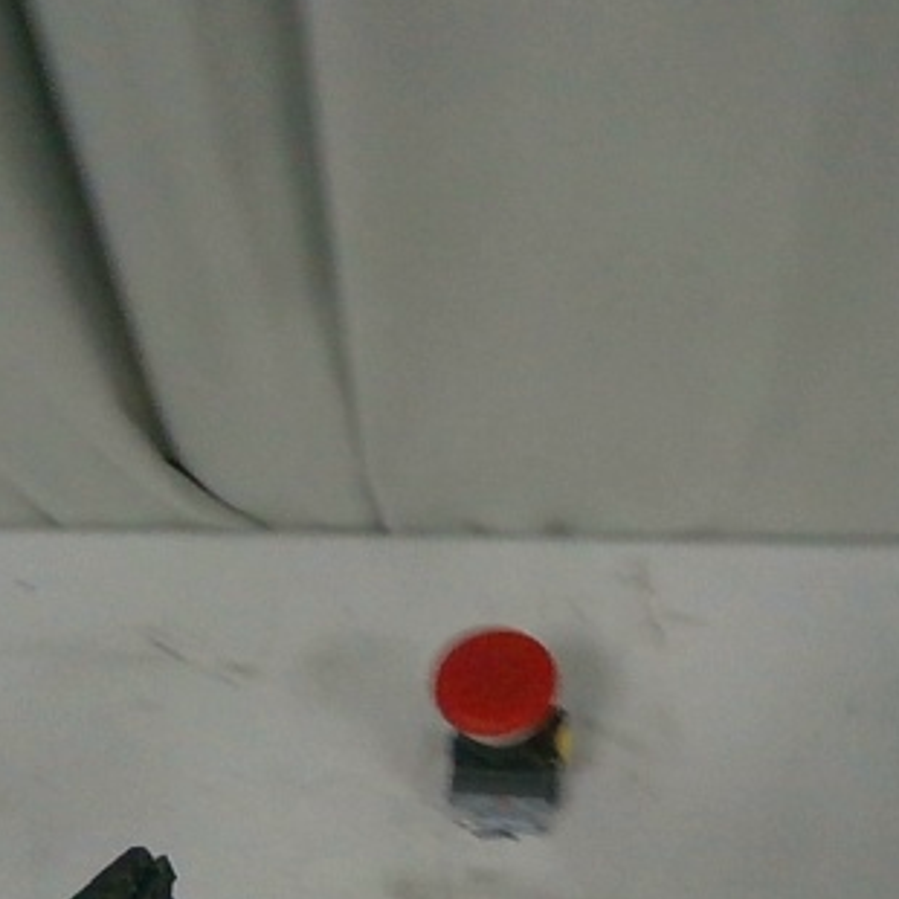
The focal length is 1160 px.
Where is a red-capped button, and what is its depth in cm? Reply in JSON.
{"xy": [494, 680], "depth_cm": 34.7}
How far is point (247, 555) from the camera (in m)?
0.480
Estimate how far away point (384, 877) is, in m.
0.391
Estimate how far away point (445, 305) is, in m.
0.346
